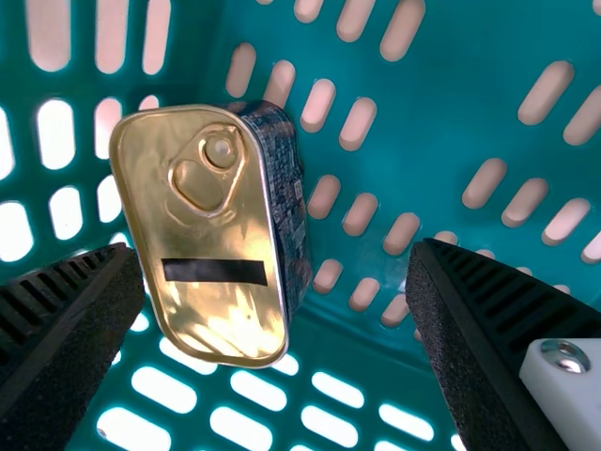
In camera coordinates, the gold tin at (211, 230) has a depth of 12.7 cm.
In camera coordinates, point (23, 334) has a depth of 7.5 cm.
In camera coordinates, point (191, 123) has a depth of 11.2 cm.
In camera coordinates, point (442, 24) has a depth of 12.9 cm.
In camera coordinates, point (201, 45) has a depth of 14.1 cm.
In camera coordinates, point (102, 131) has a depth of 12.1 cm.
